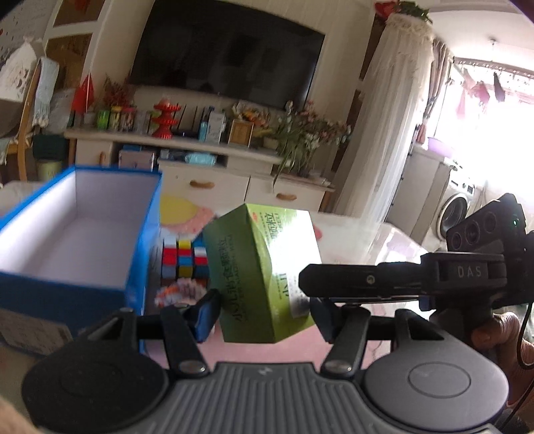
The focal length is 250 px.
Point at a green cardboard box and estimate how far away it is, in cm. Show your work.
Pixel: (258, 247)
Opposite edges: (255, 204), (276, 341)
Size in the image = sqrt((276 - 255)**2 + (341 - 204)**2) = 139 px
Actual size ~ 7.3 cm
Depth = focal length * actual size / size in the image = 250 * 7.3 / 139 = 13.1 cm
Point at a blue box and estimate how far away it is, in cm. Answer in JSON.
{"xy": [76, 246], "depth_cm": 27.1}
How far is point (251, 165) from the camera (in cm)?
147.7
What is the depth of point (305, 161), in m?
1.62
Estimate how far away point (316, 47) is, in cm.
135.7
